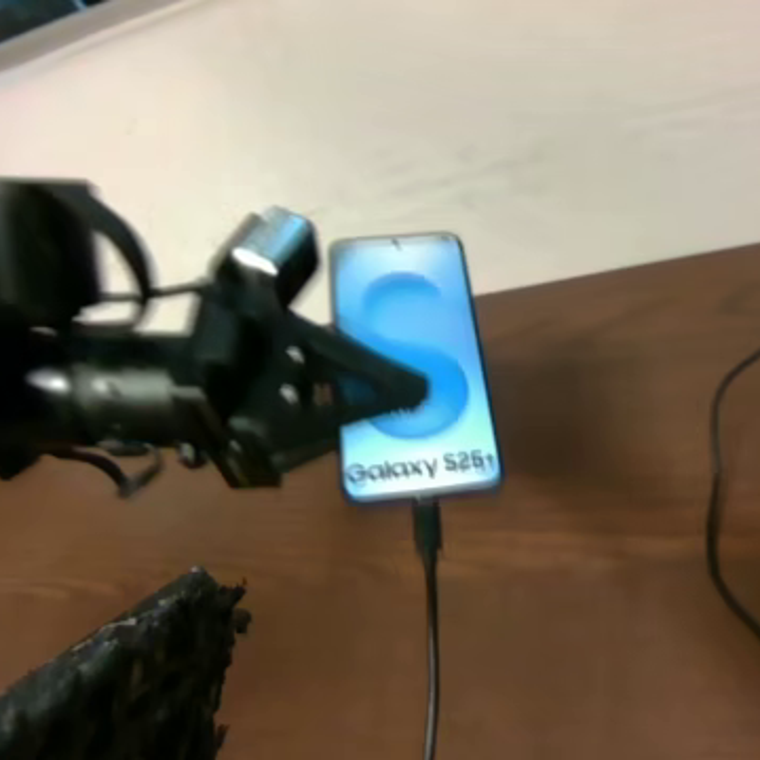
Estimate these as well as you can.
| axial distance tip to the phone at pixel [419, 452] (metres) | 0.204 |
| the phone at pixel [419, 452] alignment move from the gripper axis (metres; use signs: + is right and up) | (-0.032, -0.093) |
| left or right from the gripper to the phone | left |
